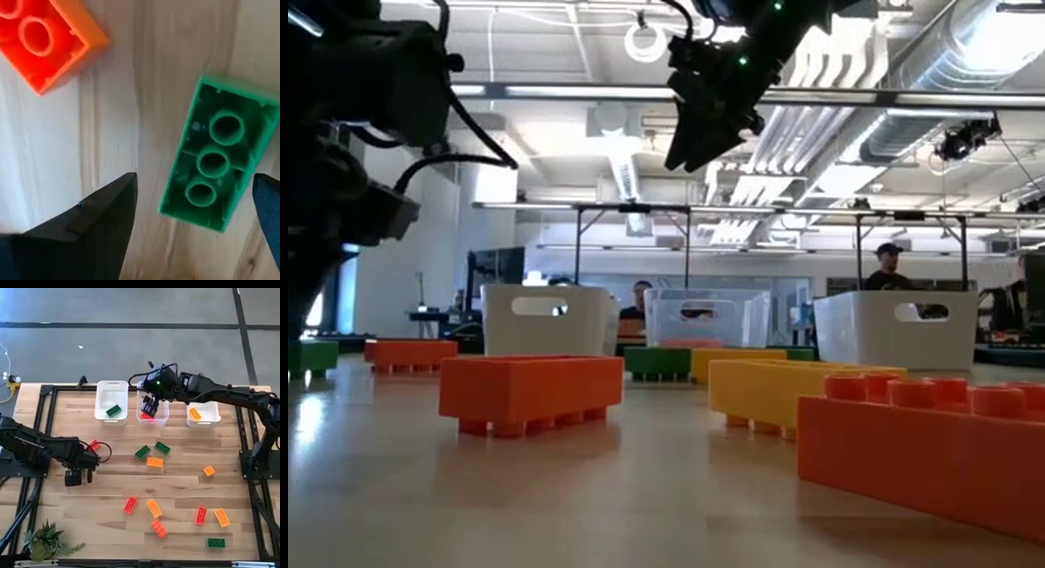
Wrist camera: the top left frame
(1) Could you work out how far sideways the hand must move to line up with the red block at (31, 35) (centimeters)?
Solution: left by 6.5 cm
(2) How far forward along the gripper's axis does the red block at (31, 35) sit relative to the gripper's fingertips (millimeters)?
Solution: roughly 5 mm
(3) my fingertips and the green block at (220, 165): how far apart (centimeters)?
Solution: roughly 1.3 cm
